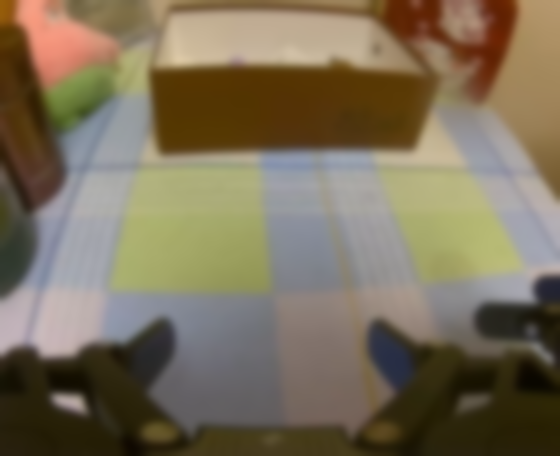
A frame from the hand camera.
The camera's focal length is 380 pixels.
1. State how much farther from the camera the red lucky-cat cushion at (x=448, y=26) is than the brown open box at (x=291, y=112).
10.7 centimeters
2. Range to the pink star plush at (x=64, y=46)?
38.6 centimeters
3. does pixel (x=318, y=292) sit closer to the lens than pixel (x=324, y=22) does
yes
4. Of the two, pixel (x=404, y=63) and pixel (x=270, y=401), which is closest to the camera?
pixel (x=270, y=401)
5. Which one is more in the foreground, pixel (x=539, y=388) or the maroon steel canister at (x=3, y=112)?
pixel (x=539, y=388)
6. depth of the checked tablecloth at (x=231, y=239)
37.0 centimeters
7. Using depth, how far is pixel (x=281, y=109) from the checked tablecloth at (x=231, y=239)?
16.2 centimeters
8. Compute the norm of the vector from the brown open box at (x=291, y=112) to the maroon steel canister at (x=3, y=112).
31.4 centimeters
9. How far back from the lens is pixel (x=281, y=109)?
41.8 centimeters
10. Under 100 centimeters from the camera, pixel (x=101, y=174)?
yes
